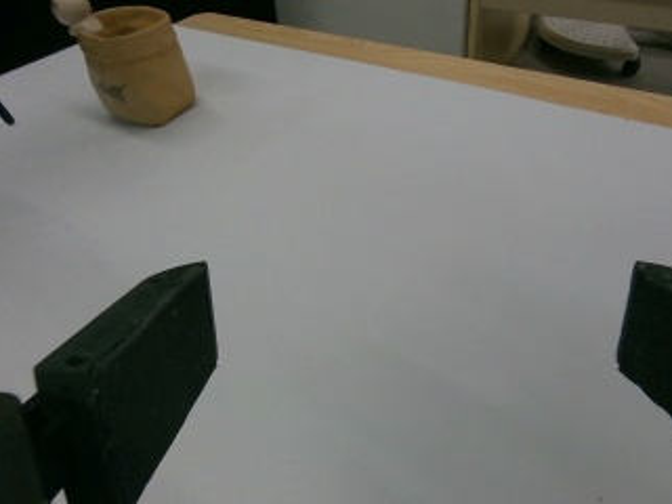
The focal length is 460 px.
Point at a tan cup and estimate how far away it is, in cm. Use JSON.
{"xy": [139, 72], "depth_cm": 36.3}
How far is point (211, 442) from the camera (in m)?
0.195
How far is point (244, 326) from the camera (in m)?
0.236
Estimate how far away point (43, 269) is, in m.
0.277
